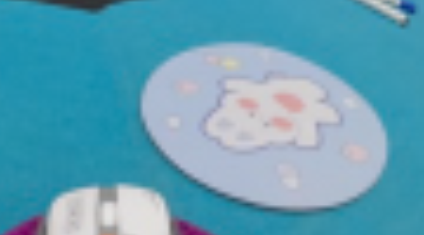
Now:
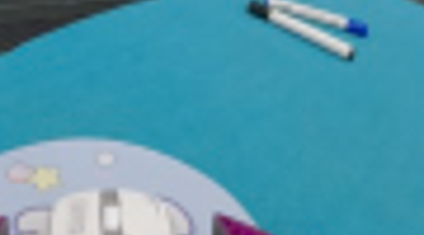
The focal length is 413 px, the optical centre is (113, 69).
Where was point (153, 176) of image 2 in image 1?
[296, 68]
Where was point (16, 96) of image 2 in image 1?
[182, 20]
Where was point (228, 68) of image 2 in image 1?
[324, 19]
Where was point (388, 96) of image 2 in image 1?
out of view
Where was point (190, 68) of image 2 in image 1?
[298, 16]
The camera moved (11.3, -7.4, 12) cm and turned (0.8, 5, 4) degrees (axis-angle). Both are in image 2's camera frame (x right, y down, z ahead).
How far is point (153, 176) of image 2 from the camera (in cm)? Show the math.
Same point in image 1: (296, 68)
Lens distortion: too large to triangulate
Depth by eye ≈ 25.1 cm
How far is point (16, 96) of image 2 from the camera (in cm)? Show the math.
Same point in image 1: (182, 20)
Lens distortion: small
Corrected for the turn = (182, 20) rotated by (-0.8, -5, -4) degrees = (142, 23)
Shift in x = 142 - 16 = 126 px
Pixels from centre = 142 - 113 = 29 px
Depth = (focal length * move right - pixels from centre * move ahead) / shift = (413 * 11.3 - 29 * 12) / 126 = (4666.9 - 348) / 126 = 4318.9 / 126 = 34.3 cm
